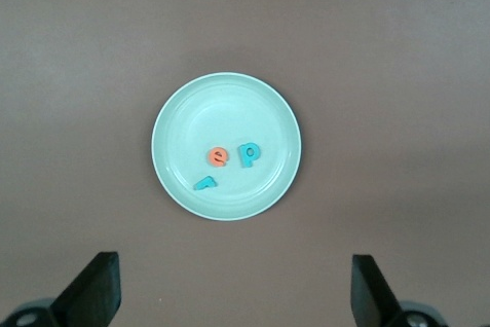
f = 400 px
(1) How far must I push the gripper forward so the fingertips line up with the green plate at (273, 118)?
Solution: 15.2 in
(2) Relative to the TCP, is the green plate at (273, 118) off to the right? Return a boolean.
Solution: true
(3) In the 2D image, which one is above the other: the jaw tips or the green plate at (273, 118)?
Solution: the green plate at (273, 118)
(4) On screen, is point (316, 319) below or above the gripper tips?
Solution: below
